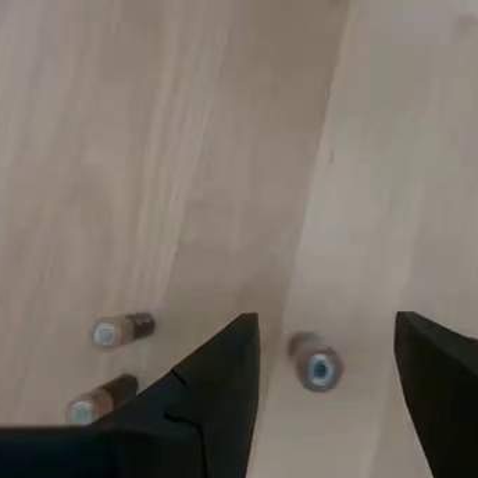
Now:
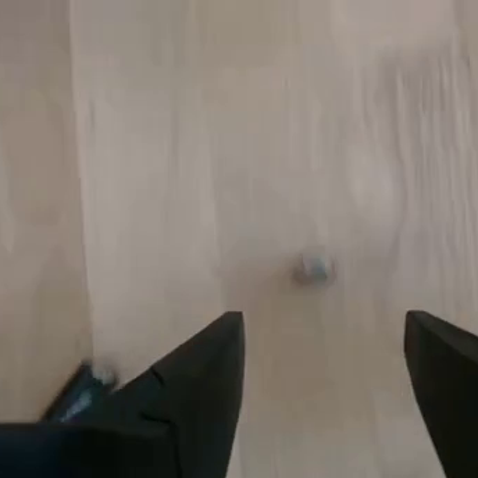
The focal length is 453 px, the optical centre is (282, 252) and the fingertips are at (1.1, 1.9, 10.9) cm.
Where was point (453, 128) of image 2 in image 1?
out of view
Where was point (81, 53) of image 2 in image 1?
[335, 108]
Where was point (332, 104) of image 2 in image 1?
out of view
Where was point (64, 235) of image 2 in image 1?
[280, 250]
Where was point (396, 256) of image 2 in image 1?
out of view
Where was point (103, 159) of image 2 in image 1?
[329, 198]
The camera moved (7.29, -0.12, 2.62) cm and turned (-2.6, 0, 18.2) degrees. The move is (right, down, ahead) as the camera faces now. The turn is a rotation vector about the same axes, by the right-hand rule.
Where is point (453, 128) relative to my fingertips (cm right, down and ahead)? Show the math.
Match in image 1: out of view, so can't triangulate
Estimated depth ≈ 16.0 cm
Right of the camera = (x - centre x) · depth / focal length = (453 - 282) · 16.0 / 453 = 6.0 cm
Down from the camera = (y - centre y) · depth / focal length = (128 - 252) · 16.0 / 453 = -4.4 cm
From the fingertips = (right, down, depth) - fingertips = (6.0, -4.4, 16.0) - (1.1, 1.9, 10.9) = (4.9, -6.3, 5.1) cm
Would the fingertips close on that exact spot? no
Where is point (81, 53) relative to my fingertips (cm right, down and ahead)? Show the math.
Match in image 1: (335, 108)
Lens distortion: small
With the camera's turn undone = (335, 108) rotated by (2.6, 0, -18.2) degrees = (284, 76)
Parallax in x = 284 - 81 = 203 px
Pixels from centre = 284 - 282 = 2 px
Depth = (focal length · move right - pixels from centre · move ahead) / parallax = (453 · 7.29 - 2 · 2.62) / 203 = (3302.37 - 5.24) / 203 = 3297.13 / 203 = 16.2 cm
Right of the camera = (x - centre x) · depth / focal length = (81 - 282) · 16.2 / 453 = -7.2 cm
Down from the camera = (y - centre y) · depth / focal length = (53 - 252) · 16.2 / 453 = -7.1 cm
From the fingertips = (right, down, depth) - fingertips = (-7.2, -7.1, 16.2) - (1.1, 1.9, 10.9) = (-8.3, -9.0, 5.3) cm
Would the fingertips close on that exact spot? no
